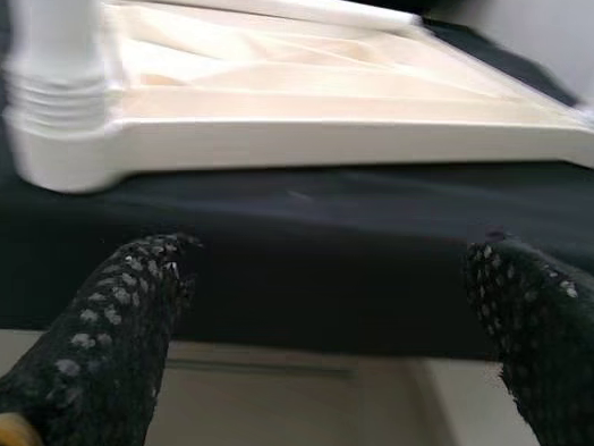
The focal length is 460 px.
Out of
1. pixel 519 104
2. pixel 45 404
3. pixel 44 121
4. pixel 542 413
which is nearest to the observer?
pixel 45 404

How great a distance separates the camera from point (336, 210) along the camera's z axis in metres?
0.297

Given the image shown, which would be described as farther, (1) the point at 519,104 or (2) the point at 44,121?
(1) the point at 519,104

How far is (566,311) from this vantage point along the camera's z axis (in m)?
0.071

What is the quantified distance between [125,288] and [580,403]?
7.0cm

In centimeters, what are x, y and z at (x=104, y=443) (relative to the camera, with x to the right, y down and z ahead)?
(-2.6, 3.0, 6.1)

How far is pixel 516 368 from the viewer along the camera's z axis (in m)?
0.082

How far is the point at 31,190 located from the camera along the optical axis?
0.272 meters

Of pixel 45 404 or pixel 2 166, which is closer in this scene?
pixel 45 404

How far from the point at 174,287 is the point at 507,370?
0.065m

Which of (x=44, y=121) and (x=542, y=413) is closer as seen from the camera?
(x=542, y=413)

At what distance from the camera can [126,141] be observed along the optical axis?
280 mm

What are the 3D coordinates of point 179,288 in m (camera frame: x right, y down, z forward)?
(-0.024, 0.013, 0.092)

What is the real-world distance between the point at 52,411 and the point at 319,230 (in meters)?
0.234

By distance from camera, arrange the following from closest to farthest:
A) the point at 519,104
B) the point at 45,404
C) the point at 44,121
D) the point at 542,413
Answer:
the point at 45,404 < the point at 542,413 < the point at 44,121 < the point at 519,104

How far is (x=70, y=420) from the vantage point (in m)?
0.056

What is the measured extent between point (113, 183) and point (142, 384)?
23.6cm

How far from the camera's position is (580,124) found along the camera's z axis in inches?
17.03

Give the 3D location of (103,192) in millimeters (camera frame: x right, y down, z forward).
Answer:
(-119, -19, 277)

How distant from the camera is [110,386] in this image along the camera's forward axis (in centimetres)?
6.2

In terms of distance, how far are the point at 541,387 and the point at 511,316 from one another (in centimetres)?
1.3

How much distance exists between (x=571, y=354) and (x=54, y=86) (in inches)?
10.45

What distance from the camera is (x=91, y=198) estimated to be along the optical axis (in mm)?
274
